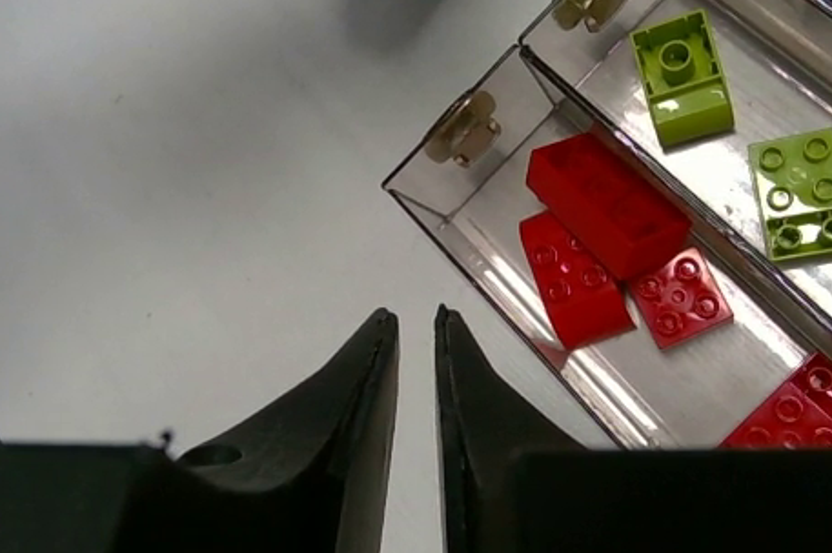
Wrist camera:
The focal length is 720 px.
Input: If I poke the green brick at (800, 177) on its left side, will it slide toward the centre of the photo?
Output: no
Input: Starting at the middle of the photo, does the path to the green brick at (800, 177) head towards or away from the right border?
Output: towards
